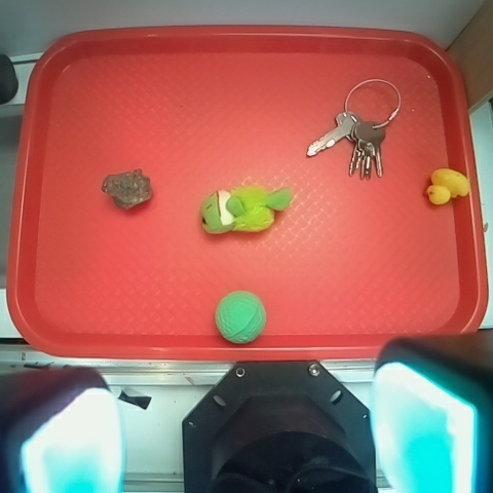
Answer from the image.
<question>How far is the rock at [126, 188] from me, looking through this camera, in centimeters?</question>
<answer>27.3 cm</answer>
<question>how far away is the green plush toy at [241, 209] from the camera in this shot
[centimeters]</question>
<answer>26.3 cm</answer>
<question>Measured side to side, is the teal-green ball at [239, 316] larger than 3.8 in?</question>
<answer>no</answer>
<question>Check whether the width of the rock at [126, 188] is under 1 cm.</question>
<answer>no</answer>
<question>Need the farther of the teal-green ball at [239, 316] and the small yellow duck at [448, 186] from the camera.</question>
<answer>the small yellow duck</answer>
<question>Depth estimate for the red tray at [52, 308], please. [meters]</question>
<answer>0.280 m</answer>
